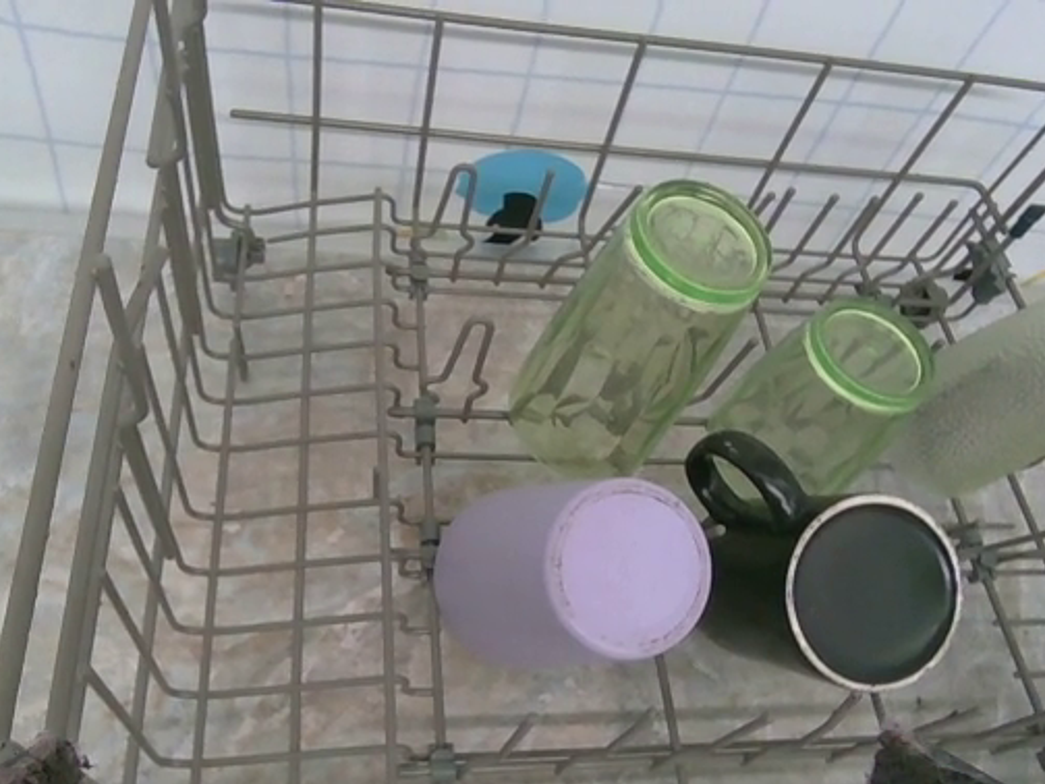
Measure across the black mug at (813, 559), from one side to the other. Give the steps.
True size ~ 7.5 cm
Edges: (771, 660), (840, 496)
Size in pixels = sqrt((840 - 771)**2 + (660 - 496)**2) = 178 px
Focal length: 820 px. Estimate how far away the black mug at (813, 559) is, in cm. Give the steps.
Depth = focal length * true size / size in pixels = 820 * 7.5 / 178 = 34.6 cm
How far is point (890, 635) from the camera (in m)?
0.324
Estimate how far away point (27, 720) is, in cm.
36.6
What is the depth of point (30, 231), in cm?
51.0
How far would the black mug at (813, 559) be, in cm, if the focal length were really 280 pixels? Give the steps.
Depth = focal length * true size / size in pixels = 280 * 7.5 / 178 = 11.8 cm
